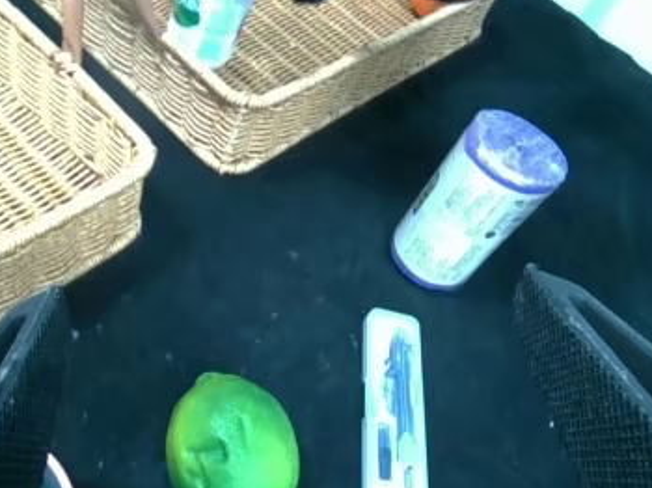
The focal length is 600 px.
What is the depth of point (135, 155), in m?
0.353
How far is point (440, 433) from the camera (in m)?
0.377
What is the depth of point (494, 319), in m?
0.437
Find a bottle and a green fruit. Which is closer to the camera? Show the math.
Bottle: pixel (203, 28), depth ≈ 40.9 cm
Green fruit: pixel (231, 453), depth ≈ 27.6 cm
Compare the depths: 27.6 < 40.9
Closer to the camera: green fruit
